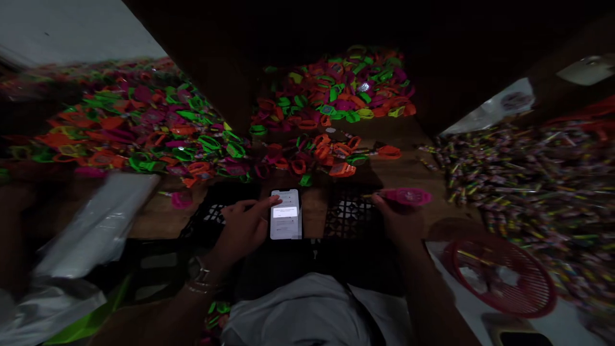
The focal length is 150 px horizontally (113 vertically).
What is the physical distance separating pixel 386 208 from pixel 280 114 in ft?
1.478

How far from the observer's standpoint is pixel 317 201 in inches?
14.31

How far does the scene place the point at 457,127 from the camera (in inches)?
15.46

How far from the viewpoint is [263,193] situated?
0.373 metres

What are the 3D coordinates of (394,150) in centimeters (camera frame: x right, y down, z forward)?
(24.4, -8.1, 40.1)

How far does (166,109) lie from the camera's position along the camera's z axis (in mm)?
435

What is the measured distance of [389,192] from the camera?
0.836 ft

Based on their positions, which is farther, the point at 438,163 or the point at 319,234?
the point at 438,163

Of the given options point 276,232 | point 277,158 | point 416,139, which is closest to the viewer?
point 276,232

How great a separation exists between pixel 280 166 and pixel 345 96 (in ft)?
1.227

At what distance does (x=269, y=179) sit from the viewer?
1.308 feet

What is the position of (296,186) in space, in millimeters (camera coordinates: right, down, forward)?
(-16, 43, 400)

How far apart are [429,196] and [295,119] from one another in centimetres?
42.6

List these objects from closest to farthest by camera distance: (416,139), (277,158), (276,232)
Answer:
(276,232) < (277,158) < (416,139)

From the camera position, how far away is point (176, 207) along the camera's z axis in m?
0.368

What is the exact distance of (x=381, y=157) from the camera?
409 mm

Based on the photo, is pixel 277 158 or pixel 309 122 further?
pixel 309 122

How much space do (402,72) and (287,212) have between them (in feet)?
2.165

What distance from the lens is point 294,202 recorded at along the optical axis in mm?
357

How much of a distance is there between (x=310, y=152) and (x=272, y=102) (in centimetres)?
25.2

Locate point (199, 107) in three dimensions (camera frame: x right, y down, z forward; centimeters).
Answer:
(-28.7, -24.5, 41.9)

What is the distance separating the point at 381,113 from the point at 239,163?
1.617 feet

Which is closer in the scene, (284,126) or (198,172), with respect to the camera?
(198,172)
